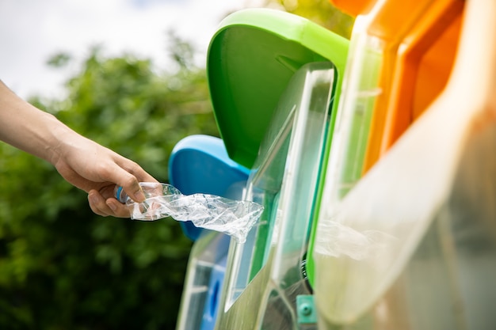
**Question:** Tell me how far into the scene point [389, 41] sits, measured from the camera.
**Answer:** 106.2 cm, roughly.

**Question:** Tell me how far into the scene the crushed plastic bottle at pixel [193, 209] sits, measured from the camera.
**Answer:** 132.1 cm, roughly.

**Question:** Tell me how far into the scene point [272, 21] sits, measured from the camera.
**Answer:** 122.7 cm, roughly.

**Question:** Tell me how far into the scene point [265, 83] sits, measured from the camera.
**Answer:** 145.4 cm, roughly.

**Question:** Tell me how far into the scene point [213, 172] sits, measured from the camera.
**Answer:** 176.6 cm, roughly.

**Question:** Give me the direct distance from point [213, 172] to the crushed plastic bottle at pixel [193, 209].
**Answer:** Estimated: 44.8 cm.

